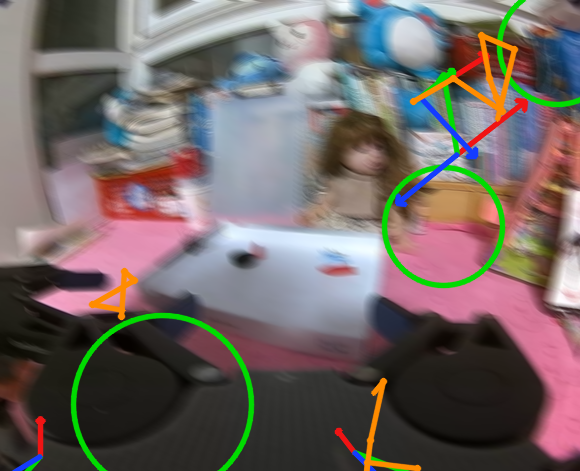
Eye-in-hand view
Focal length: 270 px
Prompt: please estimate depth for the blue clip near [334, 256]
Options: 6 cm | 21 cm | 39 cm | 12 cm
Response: 39 cm

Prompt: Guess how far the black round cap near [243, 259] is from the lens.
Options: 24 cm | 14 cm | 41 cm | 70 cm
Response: 41 cm

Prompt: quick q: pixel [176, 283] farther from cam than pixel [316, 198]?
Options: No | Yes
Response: No

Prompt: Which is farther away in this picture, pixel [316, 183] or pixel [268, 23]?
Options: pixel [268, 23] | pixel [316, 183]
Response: pixel [268, 23]

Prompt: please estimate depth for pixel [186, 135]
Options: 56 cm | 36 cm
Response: 56 cm

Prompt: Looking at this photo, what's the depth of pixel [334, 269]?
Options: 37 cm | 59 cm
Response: 37 cm

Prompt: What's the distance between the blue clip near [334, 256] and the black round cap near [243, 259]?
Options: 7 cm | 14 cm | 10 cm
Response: 14 cm

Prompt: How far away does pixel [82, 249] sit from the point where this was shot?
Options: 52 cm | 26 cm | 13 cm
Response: 52 cm

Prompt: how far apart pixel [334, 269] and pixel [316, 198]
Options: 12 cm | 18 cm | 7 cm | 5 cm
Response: 18 cm

